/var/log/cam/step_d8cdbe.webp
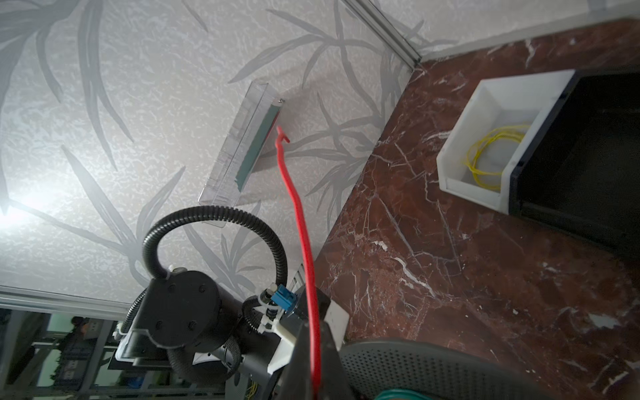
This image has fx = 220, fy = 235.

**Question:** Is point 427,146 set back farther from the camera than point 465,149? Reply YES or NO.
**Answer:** YES

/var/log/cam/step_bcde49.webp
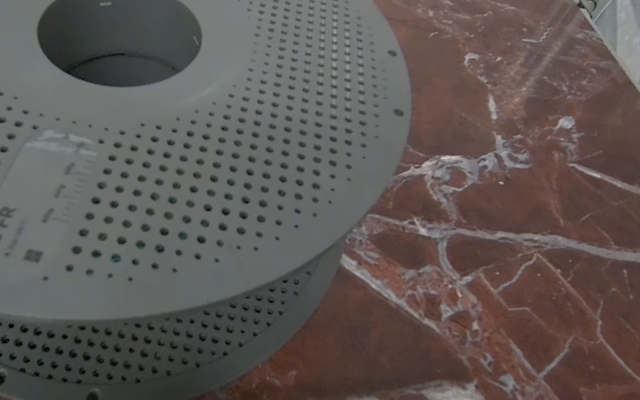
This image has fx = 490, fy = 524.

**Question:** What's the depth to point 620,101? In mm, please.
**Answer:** approx. 335 mm

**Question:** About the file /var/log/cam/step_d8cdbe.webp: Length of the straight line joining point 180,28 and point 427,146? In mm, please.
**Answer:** approx. 630 mm

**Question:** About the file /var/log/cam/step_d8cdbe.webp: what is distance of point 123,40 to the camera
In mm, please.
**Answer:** approx. 490 mm

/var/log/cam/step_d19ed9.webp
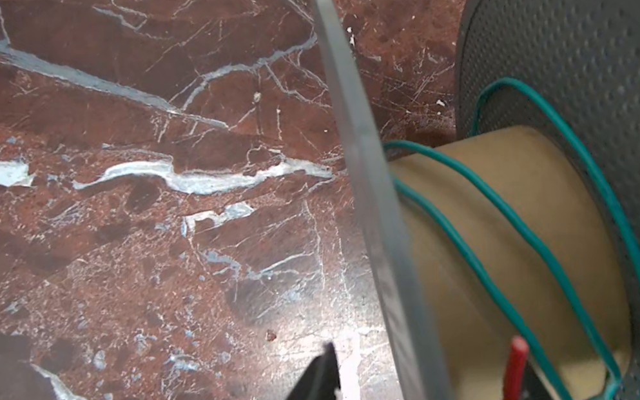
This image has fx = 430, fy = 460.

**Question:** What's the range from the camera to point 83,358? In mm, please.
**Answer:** approx. 266 mm

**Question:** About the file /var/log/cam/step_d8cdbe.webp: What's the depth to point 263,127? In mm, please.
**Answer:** approx. 532 mm

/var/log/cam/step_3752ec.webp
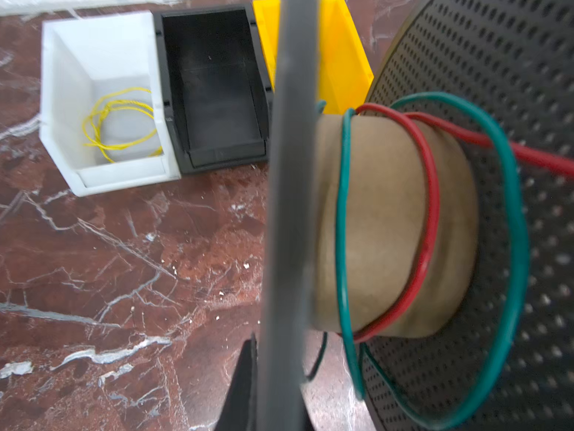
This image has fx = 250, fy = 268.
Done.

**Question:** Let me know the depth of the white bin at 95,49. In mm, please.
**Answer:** approx. 292 mm

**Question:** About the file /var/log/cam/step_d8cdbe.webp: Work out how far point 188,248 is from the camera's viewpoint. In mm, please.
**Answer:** approx. 695 mm

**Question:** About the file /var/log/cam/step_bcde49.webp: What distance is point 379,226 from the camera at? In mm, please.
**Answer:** approx. 225 mm

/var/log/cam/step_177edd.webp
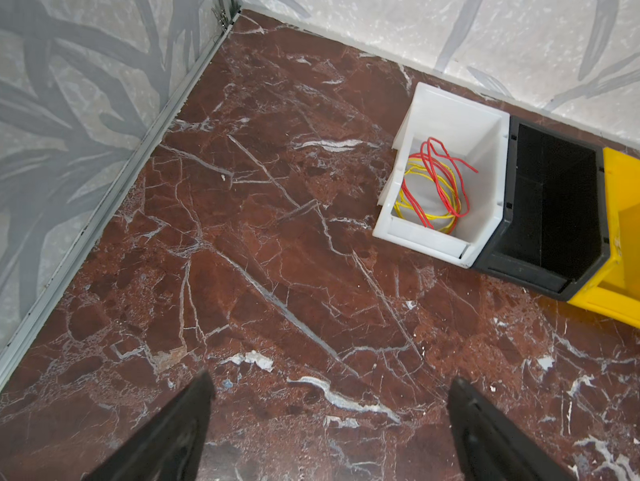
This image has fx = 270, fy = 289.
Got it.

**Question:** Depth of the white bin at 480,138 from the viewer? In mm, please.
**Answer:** approx. 356 mm

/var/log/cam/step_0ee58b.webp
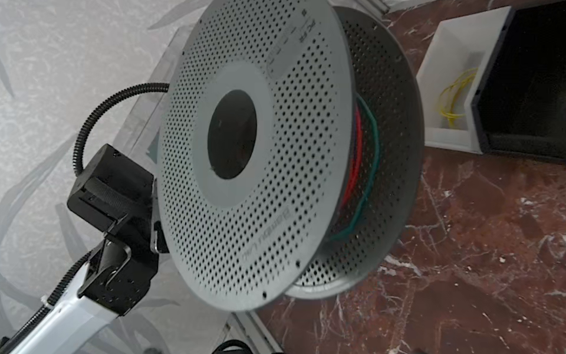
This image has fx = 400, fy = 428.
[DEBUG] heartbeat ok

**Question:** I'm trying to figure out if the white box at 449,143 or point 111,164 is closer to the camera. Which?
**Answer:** point 111,164

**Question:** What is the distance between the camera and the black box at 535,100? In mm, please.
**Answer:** approx. 522 mm

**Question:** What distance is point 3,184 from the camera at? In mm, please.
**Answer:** approx. 731 mm

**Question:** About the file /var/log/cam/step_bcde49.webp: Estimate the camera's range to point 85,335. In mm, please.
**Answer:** approx. 157 mm

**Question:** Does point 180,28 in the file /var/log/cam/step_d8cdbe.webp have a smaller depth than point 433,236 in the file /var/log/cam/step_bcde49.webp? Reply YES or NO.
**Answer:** NO

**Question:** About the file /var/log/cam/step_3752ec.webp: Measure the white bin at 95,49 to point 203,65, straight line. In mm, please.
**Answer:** approx. 136 mm

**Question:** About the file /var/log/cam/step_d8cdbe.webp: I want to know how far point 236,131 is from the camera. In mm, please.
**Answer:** approx. 583 mm

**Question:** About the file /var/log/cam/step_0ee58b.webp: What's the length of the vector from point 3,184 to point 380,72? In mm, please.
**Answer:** approx. 758 mm

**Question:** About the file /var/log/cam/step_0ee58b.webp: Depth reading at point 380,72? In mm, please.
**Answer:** approx. 242 mm

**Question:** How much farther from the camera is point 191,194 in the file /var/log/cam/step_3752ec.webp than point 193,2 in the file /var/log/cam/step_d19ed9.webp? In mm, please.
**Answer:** 79 mm

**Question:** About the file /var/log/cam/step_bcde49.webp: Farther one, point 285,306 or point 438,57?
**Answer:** point 438,57

